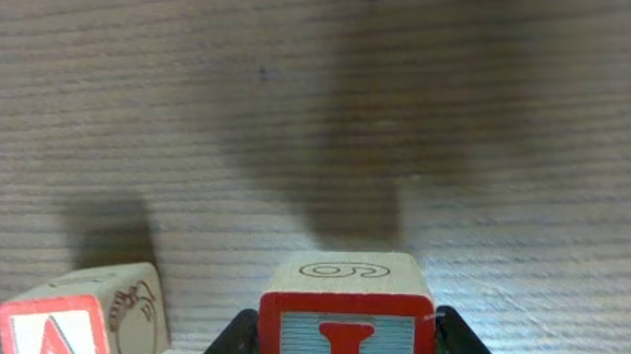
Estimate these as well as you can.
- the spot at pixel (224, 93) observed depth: 0.146 m.
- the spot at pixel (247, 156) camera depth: 0.147 m.
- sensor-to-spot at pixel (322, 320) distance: 0.082 m.
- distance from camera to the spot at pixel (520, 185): 0.134 m.
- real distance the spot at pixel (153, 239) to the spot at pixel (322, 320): 0.089 m.
